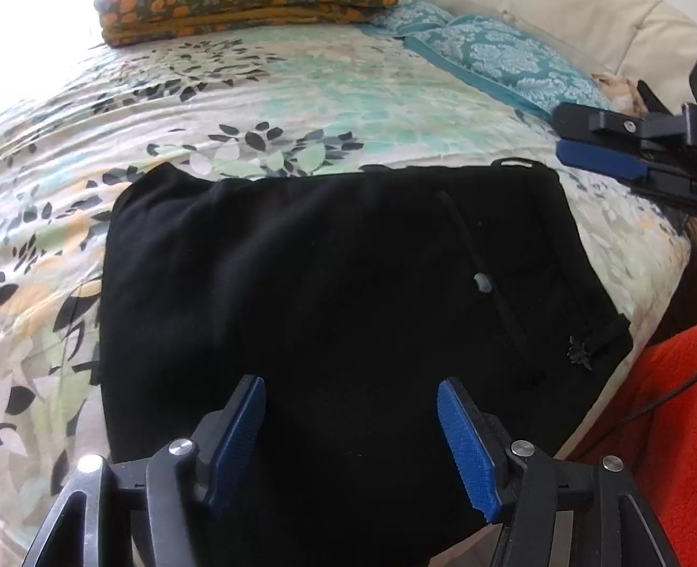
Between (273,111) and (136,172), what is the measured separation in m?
0.197

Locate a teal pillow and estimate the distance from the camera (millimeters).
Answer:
[508, 57], 598 millimeters

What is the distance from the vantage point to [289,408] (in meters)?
0.121

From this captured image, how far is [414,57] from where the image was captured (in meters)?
0.702

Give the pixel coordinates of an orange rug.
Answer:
[696,455]

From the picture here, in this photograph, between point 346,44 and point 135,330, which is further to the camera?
point 346,44

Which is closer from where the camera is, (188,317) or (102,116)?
(188,317)

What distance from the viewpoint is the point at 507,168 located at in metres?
0.214

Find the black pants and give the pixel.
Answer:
(332, 284)

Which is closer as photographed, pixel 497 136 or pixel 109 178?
pixel 109 178

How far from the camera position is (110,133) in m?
0.310

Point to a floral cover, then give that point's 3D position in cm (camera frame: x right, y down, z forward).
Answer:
[258,103], at (-12.4, -25.1, 39.9)

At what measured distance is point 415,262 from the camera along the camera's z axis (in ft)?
0.544

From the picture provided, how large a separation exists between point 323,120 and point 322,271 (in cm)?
30.4

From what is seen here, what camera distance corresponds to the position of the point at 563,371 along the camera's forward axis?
0.482 feet

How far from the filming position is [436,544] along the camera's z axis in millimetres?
97

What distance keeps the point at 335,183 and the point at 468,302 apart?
0.100 meters

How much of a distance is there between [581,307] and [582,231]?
20.3cm

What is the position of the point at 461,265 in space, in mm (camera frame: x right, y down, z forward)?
(61, -10, 171)

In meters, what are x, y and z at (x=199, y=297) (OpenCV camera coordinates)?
(-0.069, 0.006, 0.142)

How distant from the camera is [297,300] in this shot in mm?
144

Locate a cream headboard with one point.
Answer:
(566, 1)
